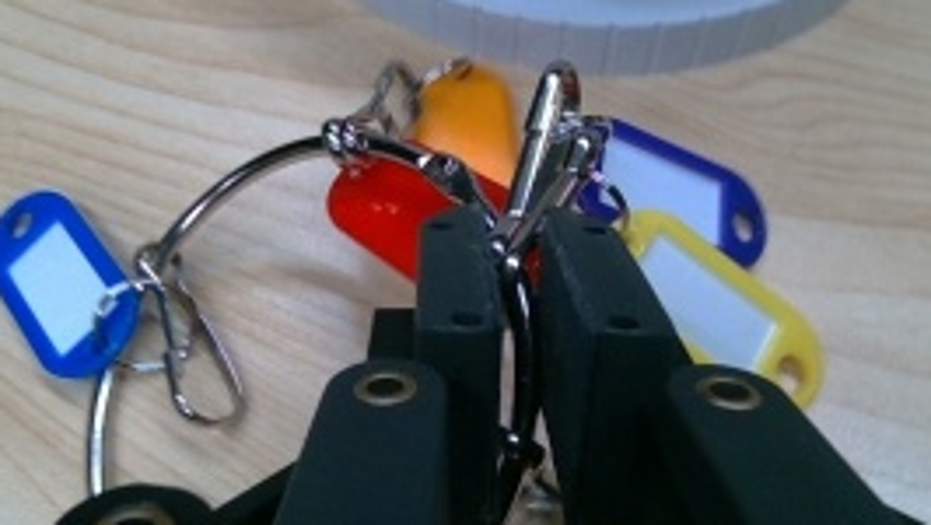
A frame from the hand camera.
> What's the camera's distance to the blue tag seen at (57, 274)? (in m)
0.143
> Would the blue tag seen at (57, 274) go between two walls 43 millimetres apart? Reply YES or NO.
YES
